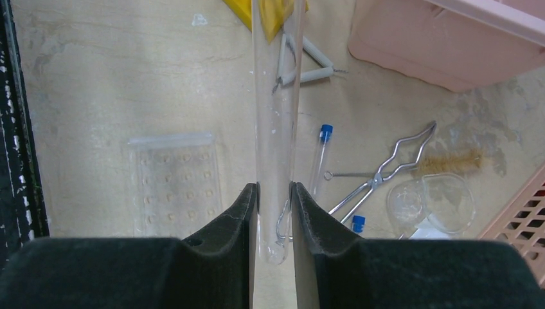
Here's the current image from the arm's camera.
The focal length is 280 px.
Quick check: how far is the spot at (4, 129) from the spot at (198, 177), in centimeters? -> 18.2 cm
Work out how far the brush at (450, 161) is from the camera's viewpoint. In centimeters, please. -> 34.8 cm
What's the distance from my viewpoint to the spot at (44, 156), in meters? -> 0.264 m
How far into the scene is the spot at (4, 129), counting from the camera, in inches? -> 10.1 in
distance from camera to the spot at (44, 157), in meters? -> 0.264 m
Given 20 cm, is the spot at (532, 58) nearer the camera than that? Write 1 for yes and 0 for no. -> 0
